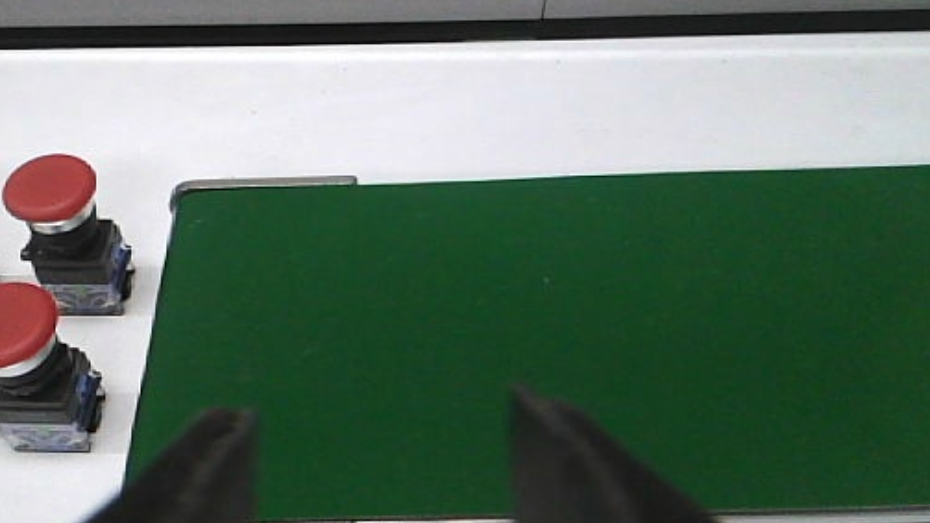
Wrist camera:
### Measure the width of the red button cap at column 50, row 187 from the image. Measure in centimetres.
4cm

